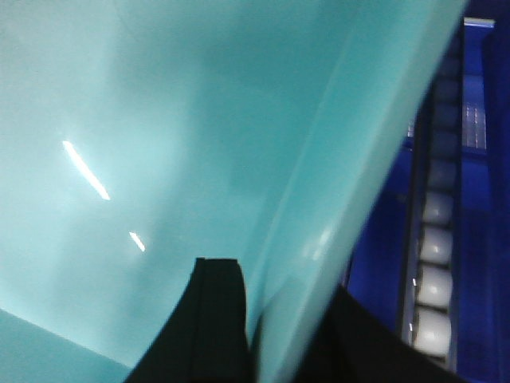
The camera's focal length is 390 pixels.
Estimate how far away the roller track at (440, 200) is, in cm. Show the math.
True span ≈ 4.5 cm
Edge pixels: (409, 198), (460, 202)
Apparent span = √((460 − 409)² + (202 − 198)²) = 51 px
Depth = focal length × true span / apparent span = 390 × 4.5 / 51 = 34.4 cm
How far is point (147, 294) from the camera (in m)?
0.191
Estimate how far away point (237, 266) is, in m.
0.104
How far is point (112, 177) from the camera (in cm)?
18.2
